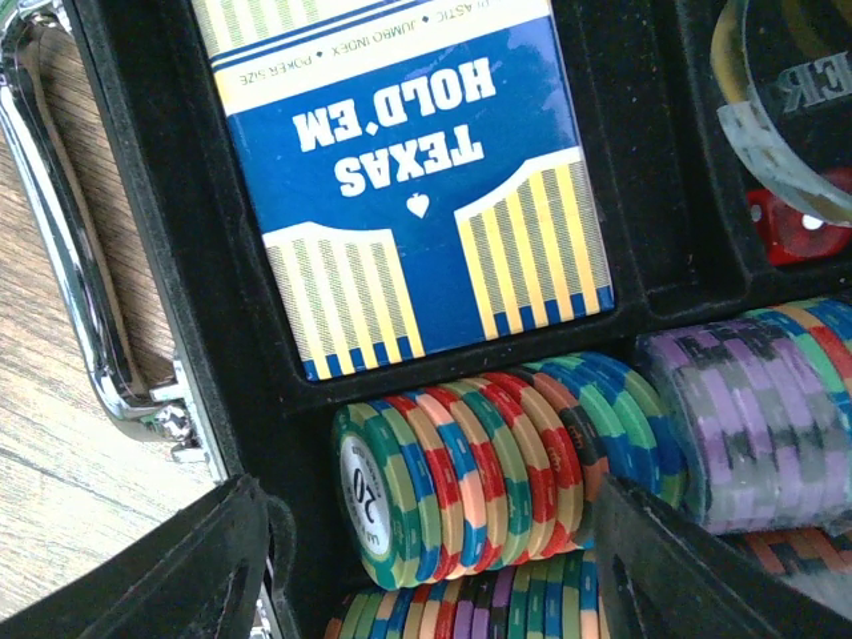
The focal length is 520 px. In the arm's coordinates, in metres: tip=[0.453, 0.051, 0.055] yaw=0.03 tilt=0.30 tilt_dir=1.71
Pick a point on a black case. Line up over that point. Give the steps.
Black case: at (687, 258)
Going straight down, the gripper lands at: (432, 503)
Error right in the image ≈ 0.057 m
Error up in the image ≈ 0.045 m
Image right, in the arm's axes = (cos(yaw), sin(yaw)) = (cos(0.03), sin(0.03)) = (1.000, 0.030)
Image up, in the arm's axes = (-sin(yaw), cos(yaw)) = (-0.030, 1.000)
Move = error right × image right + error up × image up = 0.057 × (1.000, 0.030) + 0.045 × (-0.030, 1.000) = (0.056, 0.047) m
Goal = tip + move = (0.453, 0.051) + (0.056, 0.047) = (0.509, 0.098) m
Distance to move = √(0.056² + 0.047²) = 0.073 m
Lined up to begin with (within 0.02 m)? 0.073 ≥ 0.02, so no
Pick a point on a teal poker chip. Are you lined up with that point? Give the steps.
Teal poker chip: at (643, 442)
Going straight down, the gripper lands at: (432, 503)
Error right in the image ≈ 0.037 m
Error up in the image ≈ 0.013 m
Image right, in the arm's axes = (cos(yaw), sin(yaw)) = (cos(0.03), sin(0.03)) = (1.000, 0.030)
Image up, in the arm's axes = (-sin(yaw), cos(yaw)) = (-0.030, 1.000)
Move = error right × image right + error up × image up = 0.037 × (1.000, 0.030) + 0.013 × (-0.030, 1.000) = (0.037, 0.014) m
Goal = tip + move = (0.453, 0.051) + (0.037, 0.014) = (0.490, 0.065) m
Distance to move = √(0.037² + 0.014²) = 0.040 m
Lined up (within 0.02 m)? 0.040 ≥ 0.02, so no
